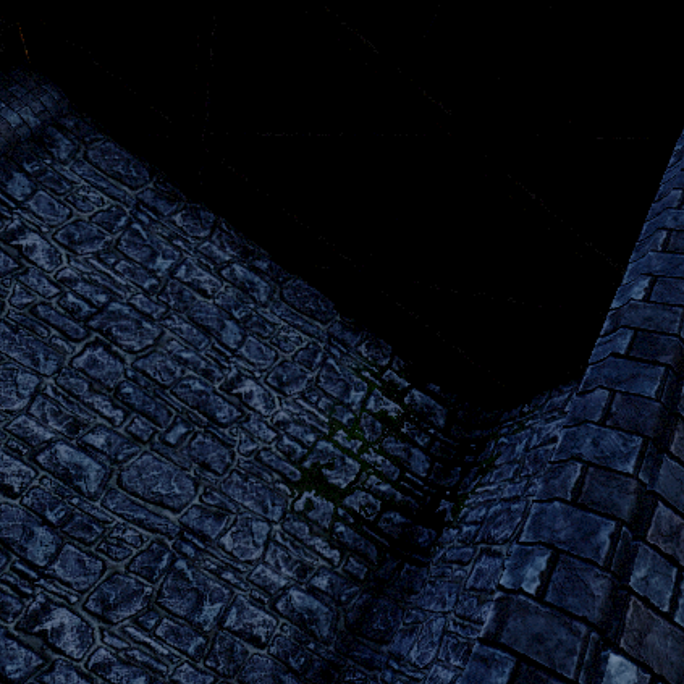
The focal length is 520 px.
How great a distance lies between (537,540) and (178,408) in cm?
634

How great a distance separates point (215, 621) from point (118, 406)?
3.04 m

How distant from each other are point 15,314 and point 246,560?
4408 mm

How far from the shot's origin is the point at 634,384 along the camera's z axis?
2.10 metres

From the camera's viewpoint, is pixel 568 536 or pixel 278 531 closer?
pixel 568 536

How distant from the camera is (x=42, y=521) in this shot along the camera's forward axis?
660 centimetres

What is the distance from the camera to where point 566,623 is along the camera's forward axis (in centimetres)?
163

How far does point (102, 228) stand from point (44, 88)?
87.1 inches

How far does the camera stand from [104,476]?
694 centimetres

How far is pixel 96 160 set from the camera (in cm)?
835

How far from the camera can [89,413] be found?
7.14 metres

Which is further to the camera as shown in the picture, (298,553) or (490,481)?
(298,553)

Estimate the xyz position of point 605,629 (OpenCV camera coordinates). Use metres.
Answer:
(0.88, 0.96, 1.61)

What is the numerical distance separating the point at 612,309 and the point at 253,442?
5924 millimetres

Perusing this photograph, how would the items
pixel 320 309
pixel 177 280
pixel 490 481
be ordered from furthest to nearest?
pixel 320 309 > pixel 177 280 > pixel 490 481

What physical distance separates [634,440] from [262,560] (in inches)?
243

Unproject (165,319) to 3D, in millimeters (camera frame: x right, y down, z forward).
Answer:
(-2484, -315, 7834)

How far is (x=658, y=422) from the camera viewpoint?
6.48 ft

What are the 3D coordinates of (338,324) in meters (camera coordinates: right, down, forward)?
(-0.01, -0.28, 8.61)

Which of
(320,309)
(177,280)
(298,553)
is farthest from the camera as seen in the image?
(320,309)

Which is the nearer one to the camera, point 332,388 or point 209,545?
point 209,545

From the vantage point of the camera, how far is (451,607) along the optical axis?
5.64m

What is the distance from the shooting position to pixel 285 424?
25.6 ft
